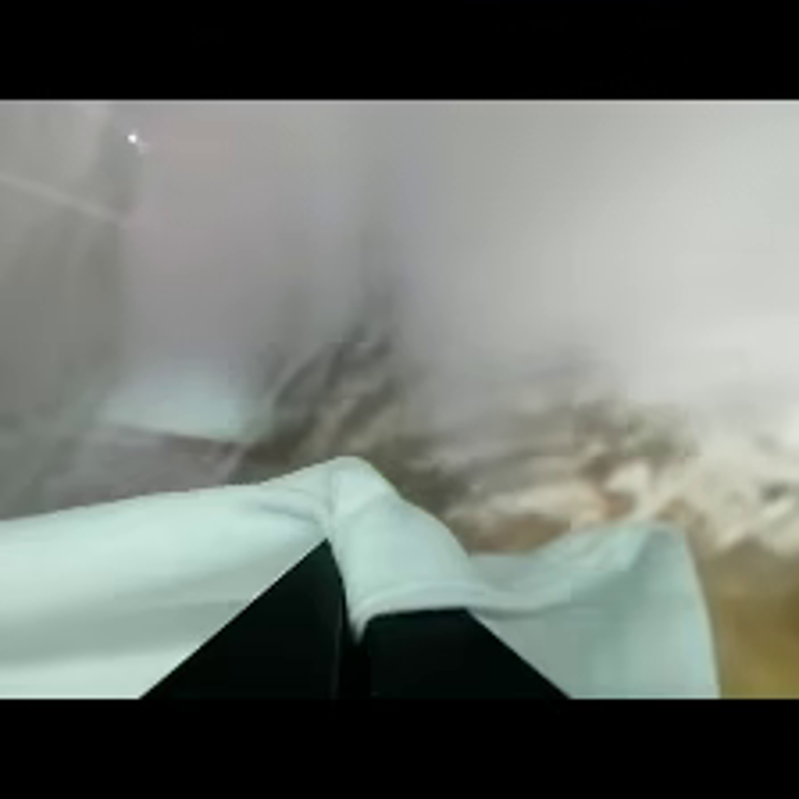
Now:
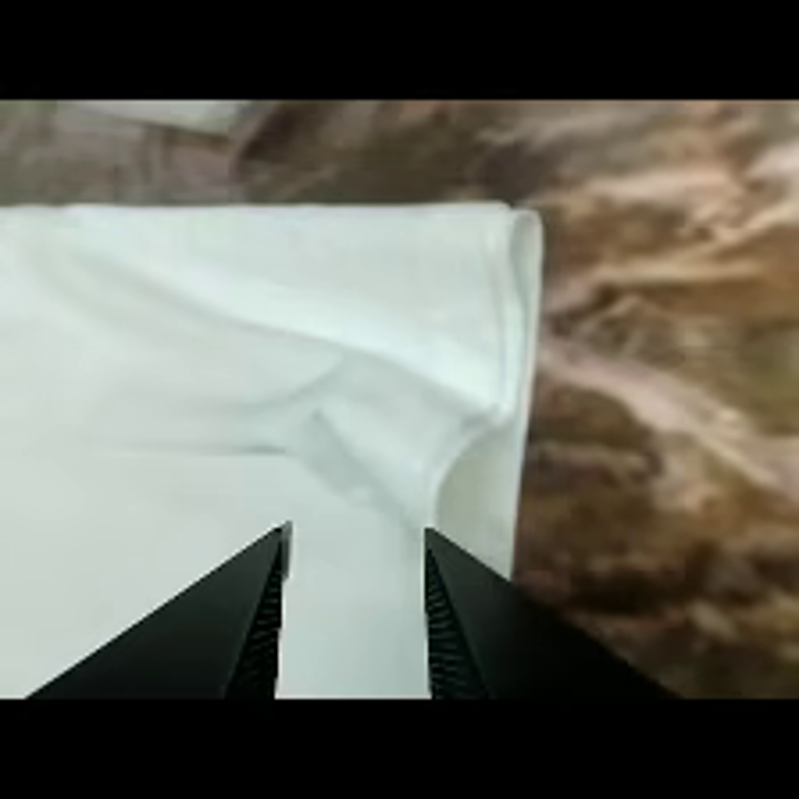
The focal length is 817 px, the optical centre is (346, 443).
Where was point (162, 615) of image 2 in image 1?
on the gripper
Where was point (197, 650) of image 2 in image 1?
on the gripper
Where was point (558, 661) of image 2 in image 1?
on the gripper
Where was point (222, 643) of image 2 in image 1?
on the gripper
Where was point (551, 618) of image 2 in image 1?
on the gripper
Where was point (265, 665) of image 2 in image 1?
on the gripper
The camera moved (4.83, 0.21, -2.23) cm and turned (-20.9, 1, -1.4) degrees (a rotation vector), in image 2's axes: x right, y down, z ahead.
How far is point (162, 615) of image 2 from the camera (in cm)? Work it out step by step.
Same point in image 1: it moves with the camera, so can't triangulate
Estimated depth ≈ 14.4 cm
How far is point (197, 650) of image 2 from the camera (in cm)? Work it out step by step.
Same point in image 1: it moves with the camera, so can't triangulate
Estimated depth ≈ 13.2 cm
